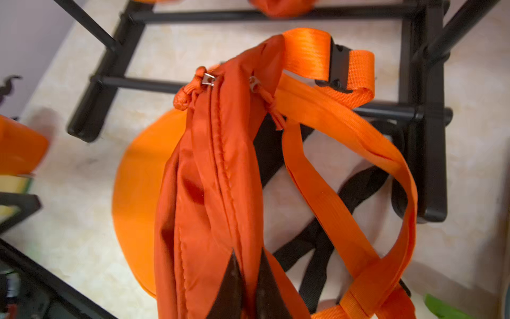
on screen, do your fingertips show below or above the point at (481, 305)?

above

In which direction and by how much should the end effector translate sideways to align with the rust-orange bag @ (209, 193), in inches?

left by 0.9 in

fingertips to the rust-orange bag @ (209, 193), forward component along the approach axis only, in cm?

1.5 cm

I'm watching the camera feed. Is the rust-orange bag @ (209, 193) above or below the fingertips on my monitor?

above

